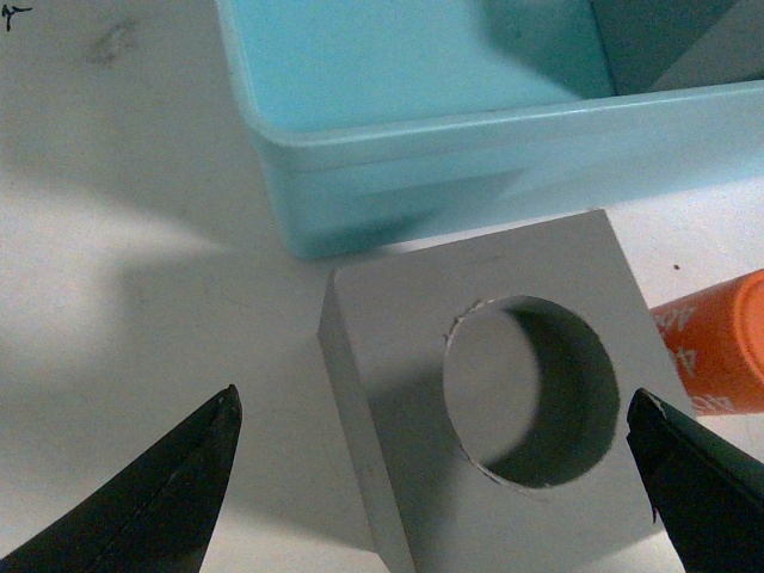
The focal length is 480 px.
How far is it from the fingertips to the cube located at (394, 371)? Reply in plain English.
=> It's 0.7 inches.
